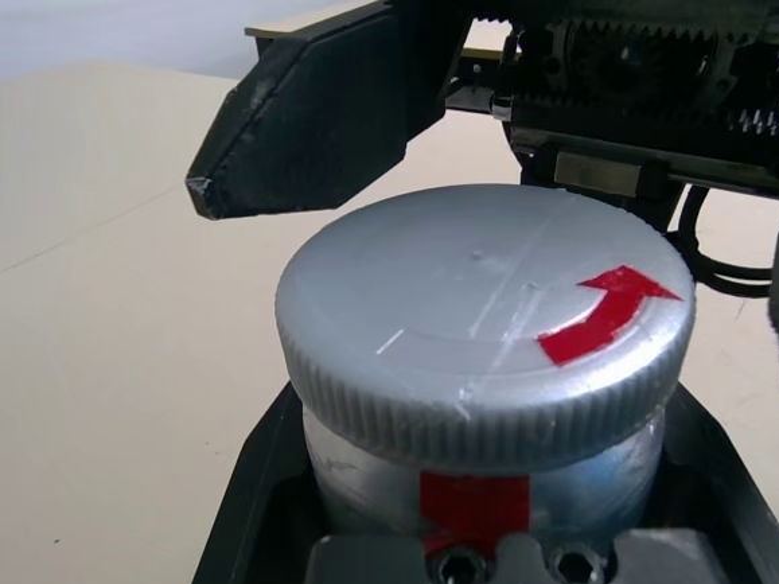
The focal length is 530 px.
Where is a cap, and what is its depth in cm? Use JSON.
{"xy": [471, 296], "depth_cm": 7.4}
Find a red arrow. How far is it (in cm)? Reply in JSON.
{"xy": [604, 315], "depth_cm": 7.0}
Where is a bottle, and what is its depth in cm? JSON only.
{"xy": [358, 471], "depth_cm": 7.3}
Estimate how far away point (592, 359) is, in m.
0.064
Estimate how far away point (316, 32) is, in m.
0.105
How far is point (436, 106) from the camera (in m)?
0.143
